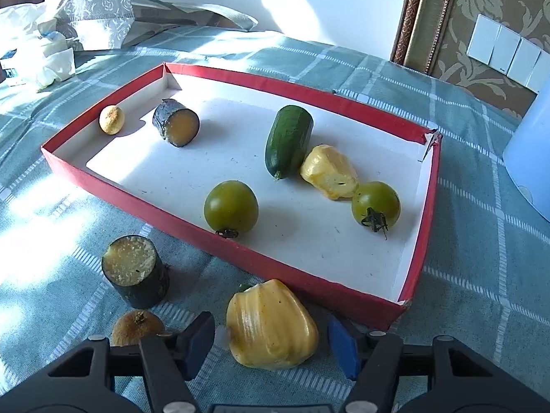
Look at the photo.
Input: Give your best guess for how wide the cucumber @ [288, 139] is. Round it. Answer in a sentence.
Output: Width-wise, the cucumber @ [288, 139] comes in at 3 cm.
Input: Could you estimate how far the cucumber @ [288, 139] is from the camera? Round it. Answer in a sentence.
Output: From where the picture was taken, the cucumber @ [288, 139] is about 23 cm away.
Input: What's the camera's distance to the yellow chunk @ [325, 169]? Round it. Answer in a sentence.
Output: The camera sees the yellow chunk @ [325, 169] at a depth of 22 cm.
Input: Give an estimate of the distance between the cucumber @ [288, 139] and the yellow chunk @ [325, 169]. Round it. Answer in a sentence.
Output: A straight line from the cucumber @ [288, 139] to the yellow chunk @ [325, 169] would be 4 cm long.
